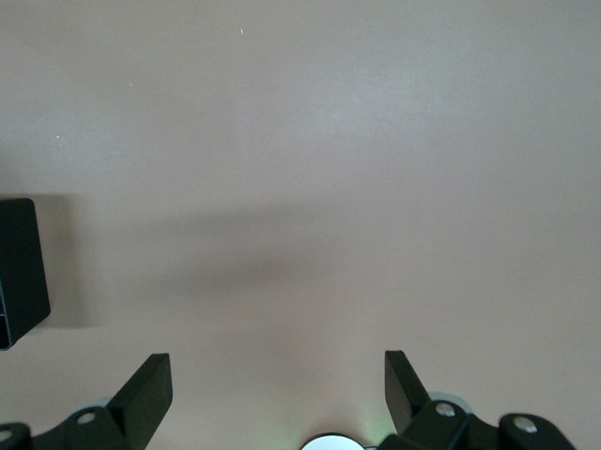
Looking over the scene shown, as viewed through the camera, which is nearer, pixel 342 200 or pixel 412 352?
pixel 342 200

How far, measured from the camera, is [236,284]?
0.65 meters

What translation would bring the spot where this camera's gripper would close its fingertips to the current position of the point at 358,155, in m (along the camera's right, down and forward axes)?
(0.101, -0.176, 0.426)

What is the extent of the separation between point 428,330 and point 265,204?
36.8cm

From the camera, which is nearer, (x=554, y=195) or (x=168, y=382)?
(x=168, y=382)

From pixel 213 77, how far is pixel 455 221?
460mm

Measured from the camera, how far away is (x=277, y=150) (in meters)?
0.59

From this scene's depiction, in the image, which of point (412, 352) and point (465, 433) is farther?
point (412, 352)

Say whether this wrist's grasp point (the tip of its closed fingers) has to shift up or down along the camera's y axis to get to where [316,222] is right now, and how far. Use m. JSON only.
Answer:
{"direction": "up", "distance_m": 0.066}

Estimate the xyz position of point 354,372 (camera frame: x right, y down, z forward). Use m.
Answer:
(0.096, 0.273, 0.675)

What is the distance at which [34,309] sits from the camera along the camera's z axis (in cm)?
61.4

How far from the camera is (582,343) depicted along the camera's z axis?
64.4 centimetres

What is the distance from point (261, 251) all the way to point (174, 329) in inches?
8.92

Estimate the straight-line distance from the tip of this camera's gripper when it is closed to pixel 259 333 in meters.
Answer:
0.53

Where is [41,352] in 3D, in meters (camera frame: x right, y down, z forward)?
(-0.502, 0.242, 0.692)

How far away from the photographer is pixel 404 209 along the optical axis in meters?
0.61

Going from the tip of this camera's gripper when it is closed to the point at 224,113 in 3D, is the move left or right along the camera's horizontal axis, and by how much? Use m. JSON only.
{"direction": "left", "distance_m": 0.115}

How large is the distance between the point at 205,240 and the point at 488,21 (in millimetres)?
566

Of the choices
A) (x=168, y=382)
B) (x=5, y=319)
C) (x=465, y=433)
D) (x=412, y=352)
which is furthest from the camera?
(x=412, y=352)

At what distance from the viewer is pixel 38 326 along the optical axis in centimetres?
68.1

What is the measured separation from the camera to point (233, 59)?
566 mm

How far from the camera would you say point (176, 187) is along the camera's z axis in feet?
2.01

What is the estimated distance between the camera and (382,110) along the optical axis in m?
0.57

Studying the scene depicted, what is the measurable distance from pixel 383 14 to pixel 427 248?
0.38 metres

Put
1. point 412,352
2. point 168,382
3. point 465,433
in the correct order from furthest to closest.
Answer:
point 412,352, point 168,382, point 465,433

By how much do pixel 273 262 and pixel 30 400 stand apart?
0.57m

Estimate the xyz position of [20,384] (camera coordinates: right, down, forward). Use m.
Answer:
(-0.556, 0.312, 0.709)
